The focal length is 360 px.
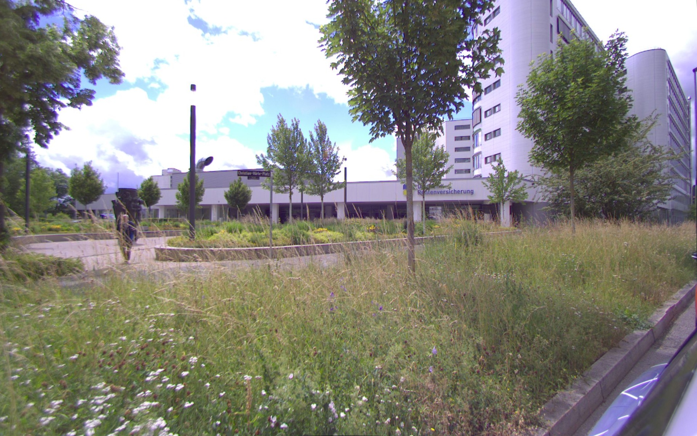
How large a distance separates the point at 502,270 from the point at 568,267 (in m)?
1.82

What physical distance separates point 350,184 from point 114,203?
27.8m

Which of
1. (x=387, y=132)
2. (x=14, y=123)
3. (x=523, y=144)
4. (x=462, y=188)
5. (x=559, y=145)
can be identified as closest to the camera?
(x=387, y=132)

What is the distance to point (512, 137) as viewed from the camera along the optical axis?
4676cm

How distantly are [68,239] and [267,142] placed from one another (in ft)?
50.6

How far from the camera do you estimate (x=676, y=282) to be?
279 inches

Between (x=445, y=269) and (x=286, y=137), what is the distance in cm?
1514

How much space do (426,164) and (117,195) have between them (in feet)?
62.0

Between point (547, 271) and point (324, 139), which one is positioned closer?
point (547, 271)

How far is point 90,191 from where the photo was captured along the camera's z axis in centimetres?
3086

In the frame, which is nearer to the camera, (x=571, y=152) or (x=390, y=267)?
(x=390, y=267)

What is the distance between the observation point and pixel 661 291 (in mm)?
6229

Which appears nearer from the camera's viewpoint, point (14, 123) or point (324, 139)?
point (14, 123)

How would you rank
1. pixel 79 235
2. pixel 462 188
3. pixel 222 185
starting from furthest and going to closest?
pixel 222 185, pixel 462 188, pixel 79 235

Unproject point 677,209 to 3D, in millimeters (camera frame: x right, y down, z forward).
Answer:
(64227, -844, 69305)

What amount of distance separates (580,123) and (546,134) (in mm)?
1250

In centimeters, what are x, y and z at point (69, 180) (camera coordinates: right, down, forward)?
(-2303, -269, 3026)

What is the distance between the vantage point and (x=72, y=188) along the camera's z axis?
100 ft

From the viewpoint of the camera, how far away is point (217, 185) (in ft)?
169

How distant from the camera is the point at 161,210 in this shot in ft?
184

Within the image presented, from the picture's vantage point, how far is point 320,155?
23.0 m

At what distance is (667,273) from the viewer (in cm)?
748

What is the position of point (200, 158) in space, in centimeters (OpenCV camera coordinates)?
(-2592, -964, 6532)
